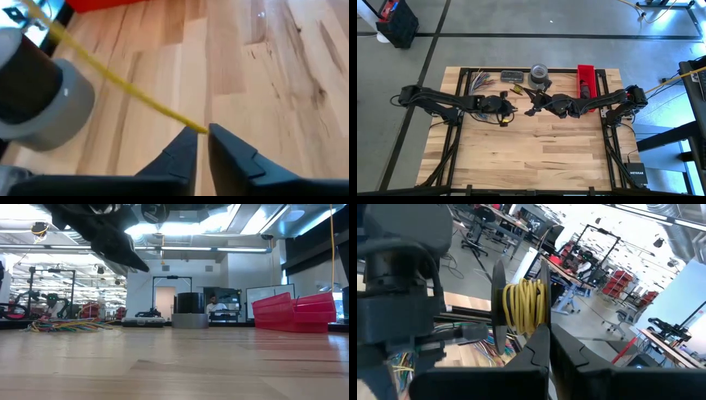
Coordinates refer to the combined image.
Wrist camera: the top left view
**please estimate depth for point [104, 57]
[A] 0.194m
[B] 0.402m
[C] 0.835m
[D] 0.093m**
[B] 0.402m

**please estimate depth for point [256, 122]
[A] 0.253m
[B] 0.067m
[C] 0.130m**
[A] 0.253m

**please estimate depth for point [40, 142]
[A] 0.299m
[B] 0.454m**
[A] 0.299m

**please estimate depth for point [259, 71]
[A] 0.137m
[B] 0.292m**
[B] 0.292m

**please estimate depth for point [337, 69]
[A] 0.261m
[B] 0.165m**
[A] 0.261m

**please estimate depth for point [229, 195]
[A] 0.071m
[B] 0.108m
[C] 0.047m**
[A] 0.071m

